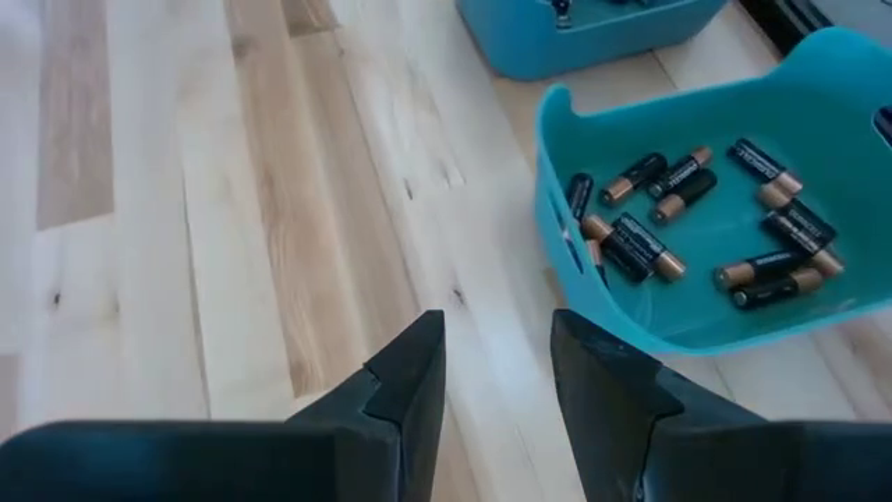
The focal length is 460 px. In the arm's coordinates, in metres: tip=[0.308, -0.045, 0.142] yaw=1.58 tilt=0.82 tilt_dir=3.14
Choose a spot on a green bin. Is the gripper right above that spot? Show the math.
Green bin: at (698, 321)
Going straight down, the gripper lands at: (467, 413)
Error right in the picture ≈ 0.130 m
Error up in the picture ≈ 0.050 m
Picture right, in the arm's axes = (cos(yaw), sin(yaw)) = (cos(1.58), sin(1.58)) = (-0.009, 1.000)
Picture up, in the arm's axes = (-sin(yaw), cos(yaw)) = (-1.000, -0.009)
Move = error right × picture right + error up × picture up = 0.130 × (-0.009, 1.000) + 0.050 × (-1.000, -0.009) = (-0.051, 0.130) m
New position = tip + move = (0.308, -0.045) + (-0.051, 0.130) = (0.257, 0.085) m
Length of the move = √((-0.051)² + 0.130²) = 0.140 m
Lined up (within 0.02 m)? 0.140 ≥ 0.02, so no
